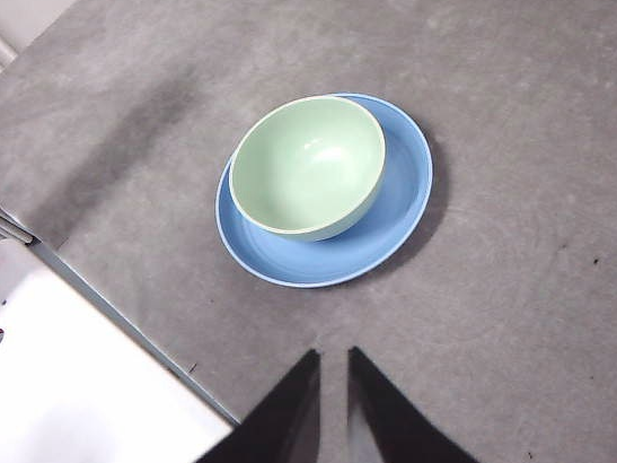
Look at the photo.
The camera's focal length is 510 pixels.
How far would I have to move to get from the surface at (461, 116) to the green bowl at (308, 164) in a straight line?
Approx. 14.7 cm

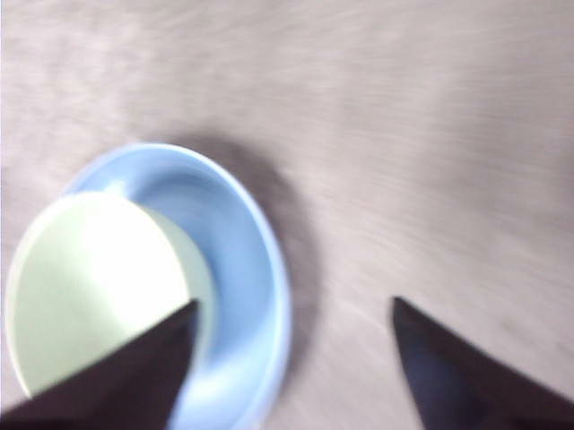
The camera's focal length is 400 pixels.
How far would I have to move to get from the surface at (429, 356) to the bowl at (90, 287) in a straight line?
Approx. 23.5 cm

